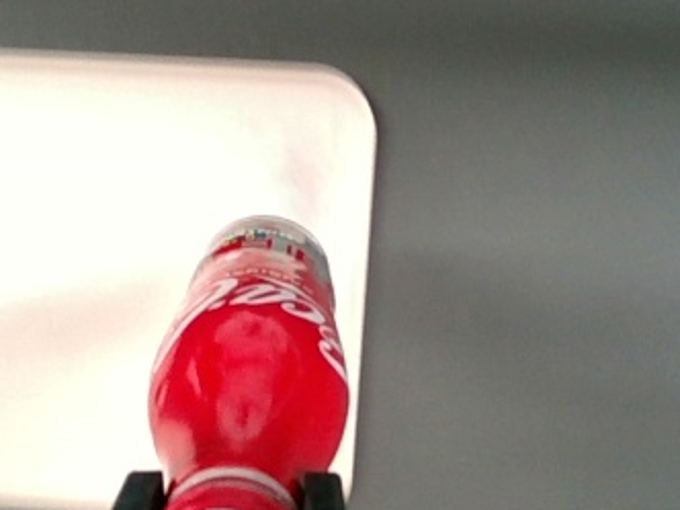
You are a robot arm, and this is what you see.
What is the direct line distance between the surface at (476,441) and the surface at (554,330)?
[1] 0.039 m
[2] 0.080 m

2

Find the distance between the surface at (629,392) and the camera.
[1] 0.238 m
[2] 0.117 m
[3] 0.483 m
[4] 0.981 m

3

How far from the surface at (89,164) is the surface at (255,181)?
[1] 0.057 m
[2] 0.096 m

2

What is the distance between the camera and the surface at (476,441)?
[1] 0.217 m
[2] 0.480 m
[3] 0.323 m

2

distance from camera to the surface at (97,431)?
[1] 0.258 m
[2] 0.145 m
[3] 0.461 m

3

